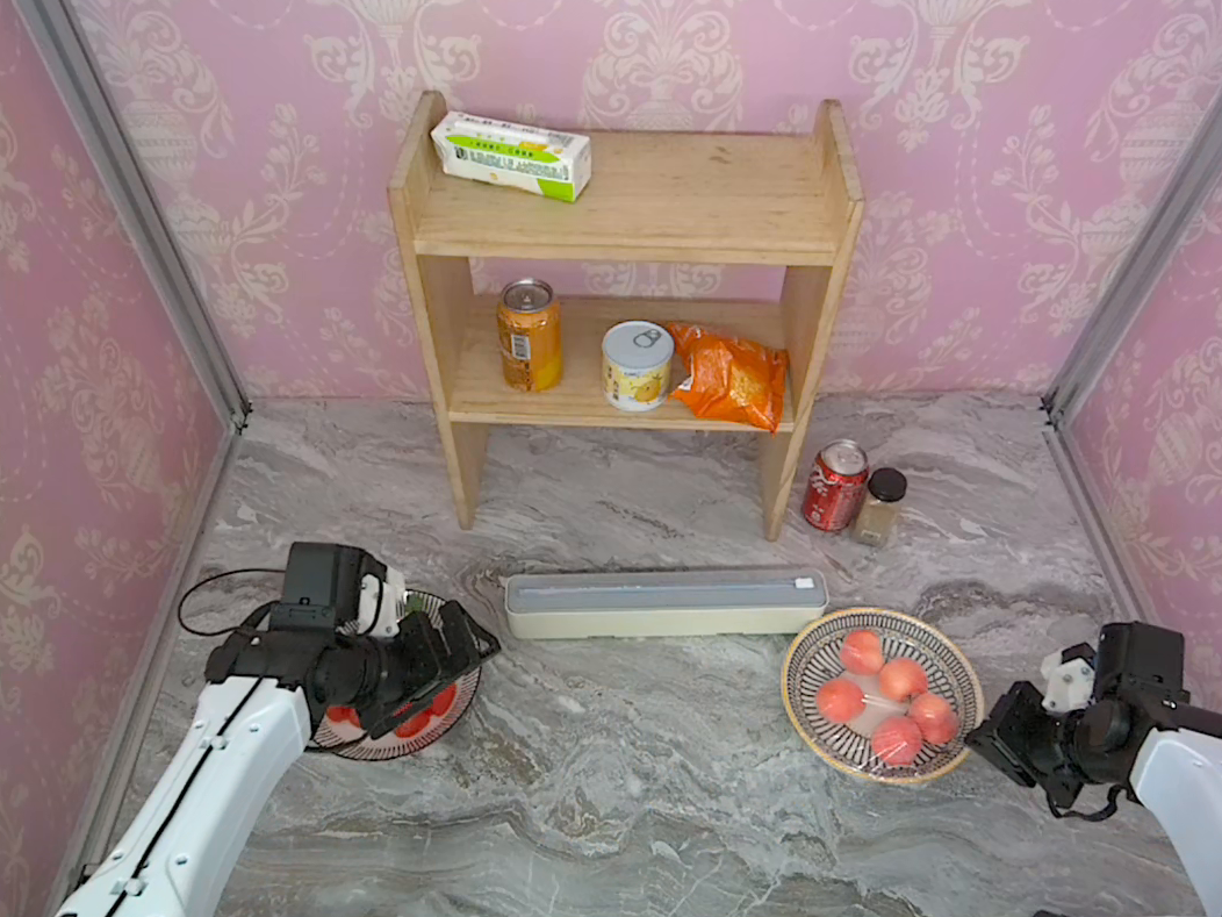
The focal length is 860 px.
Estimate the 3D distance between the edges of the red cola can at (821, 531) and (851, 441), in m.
0.122
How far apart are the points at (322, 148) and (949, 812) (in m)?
0.972
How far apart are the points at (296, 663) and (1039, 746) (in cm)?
62.1
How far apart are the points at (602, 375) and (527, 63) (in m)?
0.330
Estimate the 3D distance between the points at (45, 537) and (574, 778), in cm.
57.5
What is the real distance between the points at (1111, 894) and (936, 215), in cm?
74.6
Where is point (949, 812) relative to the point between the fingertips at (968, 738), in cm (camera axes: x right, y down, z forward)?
-2.0, 7.4, -0.2
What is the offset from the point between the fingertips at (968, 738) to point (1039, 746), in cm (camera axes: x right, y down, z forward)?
1.2, -2.7, -11.7
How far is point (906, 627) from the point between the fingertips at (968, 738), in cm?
14.1
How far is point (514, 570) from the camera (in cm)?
105.7
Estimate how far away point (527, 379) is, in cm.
91.8
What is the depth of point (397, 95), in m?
0.920
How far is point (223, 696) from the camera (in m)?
0.553
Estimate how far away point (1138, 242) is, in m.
1.050
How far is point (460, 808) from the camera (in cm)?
87.6
